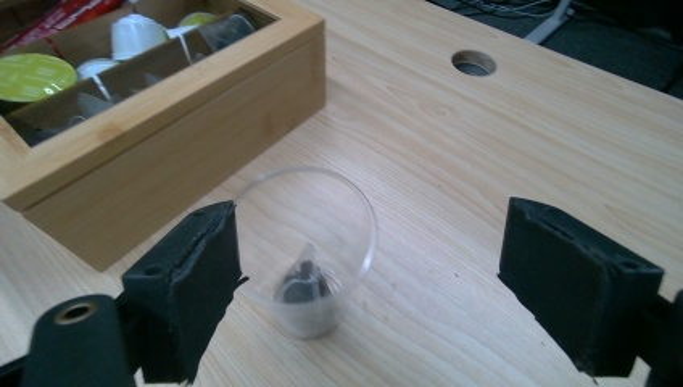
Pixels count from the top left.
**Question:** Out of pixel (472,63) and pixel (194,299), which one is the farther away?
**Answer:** pixel (472,63)

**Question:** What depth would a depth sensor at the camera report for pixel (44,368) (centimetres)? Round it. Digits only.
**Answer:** 5

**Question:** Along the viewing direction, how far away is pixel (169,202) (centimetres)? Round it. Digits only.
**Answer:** 25

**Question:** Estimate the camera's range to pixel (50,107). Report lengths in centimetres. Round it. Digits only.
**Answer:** 23

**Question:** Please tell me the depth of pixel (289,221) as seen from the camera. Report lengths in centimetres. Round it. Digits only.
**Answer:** 21

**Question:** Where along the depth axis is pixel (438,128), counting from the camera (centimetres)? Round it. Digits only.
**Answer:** 33

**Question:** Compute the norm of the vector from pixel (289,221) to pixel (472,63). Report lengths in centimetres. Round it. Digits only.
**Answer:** 32

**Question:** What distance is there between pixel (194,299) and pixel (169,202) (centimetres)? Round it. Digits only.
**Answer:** 20

